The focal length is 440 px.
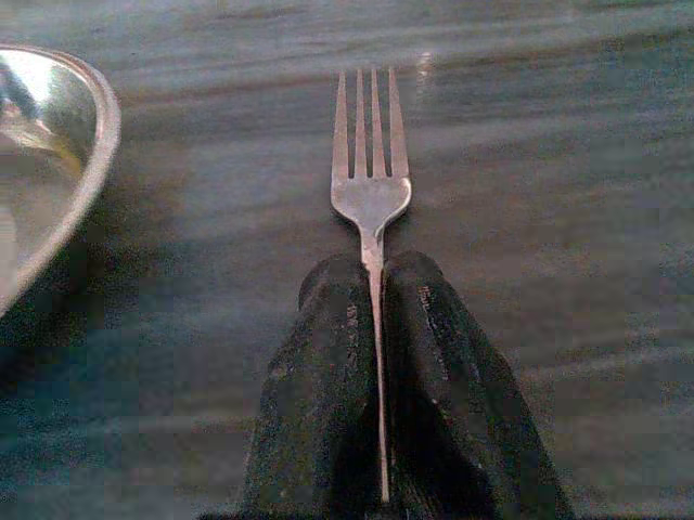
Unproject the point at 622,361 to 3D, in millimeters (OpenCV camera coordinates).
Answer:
(54, 21, 85)

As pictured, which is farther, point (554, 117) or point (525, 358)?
point (554, 117)

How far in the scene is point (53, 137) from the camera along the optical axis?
134 millimetres

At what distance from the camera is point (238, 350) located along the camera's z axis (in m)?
0.089

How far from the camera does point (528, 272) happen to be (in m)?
0.099

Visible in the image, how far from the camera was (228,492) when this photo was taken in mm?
71

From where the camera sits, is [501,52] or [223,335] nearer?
[223,335]

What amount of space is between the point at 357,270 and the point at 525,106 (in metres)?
0.087

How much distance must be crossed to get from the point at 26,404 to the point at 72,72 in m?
0.088

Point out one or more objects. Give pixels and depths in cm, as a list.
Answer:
- slim silver metal fork (371,183): 12.3 cm

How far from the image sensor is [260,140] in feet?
0.455

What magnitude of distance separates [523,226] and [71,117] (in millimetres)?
131

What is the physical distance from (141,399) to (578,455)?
82 mm

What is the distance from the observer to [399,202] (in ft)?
0.388

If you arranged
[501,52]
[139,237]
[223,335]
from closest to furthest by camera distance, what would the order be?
[223,335]
[139,237]
[501,52]

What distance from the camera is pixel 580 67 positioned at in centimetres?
15.2

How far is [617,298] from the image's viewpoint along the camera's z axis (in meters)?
0.094

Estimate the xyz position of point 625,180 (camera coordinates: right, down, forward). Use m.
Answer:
(0.074, -0.020, 0.115)
